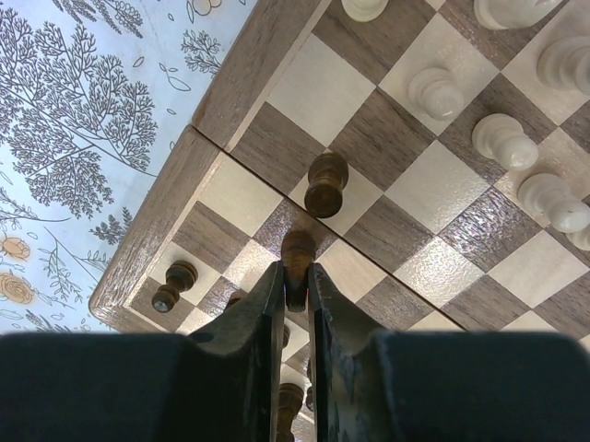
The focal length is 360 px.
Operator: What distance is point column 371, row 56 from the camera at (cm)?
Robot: Maybe 12.9 centimetres.
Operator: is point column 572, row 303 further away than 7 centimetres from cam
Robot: Yes
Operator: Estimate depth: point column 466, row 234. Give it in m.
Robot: 0.155 metres.
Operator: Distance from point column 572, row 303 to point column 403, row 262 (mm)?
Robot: Just about 79 millimetres.
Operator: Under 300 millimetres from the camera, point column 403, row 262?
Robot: Yes
